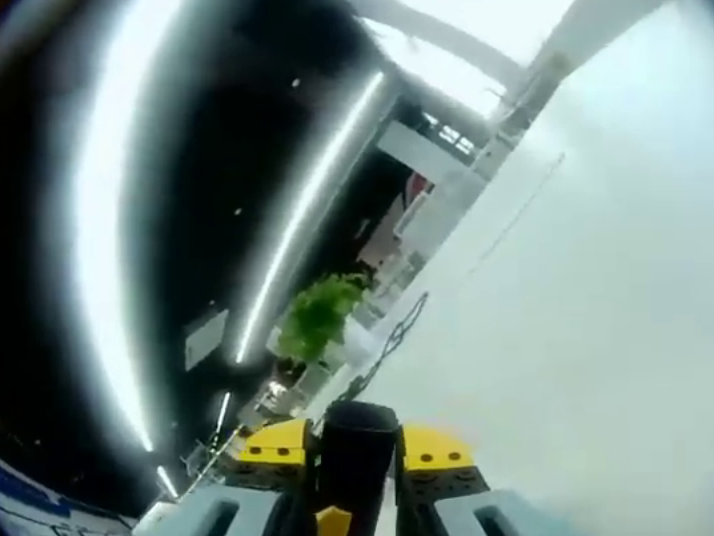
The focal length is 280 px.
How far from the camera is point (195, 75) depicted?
1.424 metres

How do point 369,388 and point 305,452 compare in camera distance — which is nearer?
point 305,452

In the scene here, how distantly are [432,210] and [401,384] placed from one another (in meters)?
1.322

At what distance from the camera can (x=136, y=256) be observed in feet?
6.272

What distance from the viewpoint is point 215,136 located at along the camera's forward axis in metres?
1.996

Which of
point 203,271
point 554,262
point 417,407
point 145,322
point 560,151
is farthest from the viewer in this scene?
point 203,271

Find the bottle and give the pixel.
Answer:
(353,487)

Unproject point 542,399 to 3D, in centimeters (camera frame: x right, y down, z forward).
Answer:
(11.2, 7.7, 12.9)

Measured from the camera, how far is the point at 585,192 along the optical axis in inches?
8.40

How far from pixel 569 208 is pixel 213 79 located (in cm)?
232.8

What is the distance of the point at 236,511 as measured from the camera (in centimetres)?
4.5

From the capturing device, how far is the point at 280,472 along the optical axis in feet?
0.214

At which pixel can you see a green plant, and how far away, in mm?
[319,315], 855 mm

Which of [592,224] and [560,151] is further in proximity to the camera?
[560,151]

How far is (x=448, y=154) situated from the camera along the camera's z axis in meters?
4.304

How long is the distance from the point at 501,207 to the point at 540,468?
1.673ft

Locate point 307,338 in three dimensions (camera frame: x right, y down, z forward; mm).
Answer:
(-155, 215, 848)

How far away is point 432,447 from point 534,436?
0.293 feet

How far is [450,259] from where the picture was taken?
0.657 meters
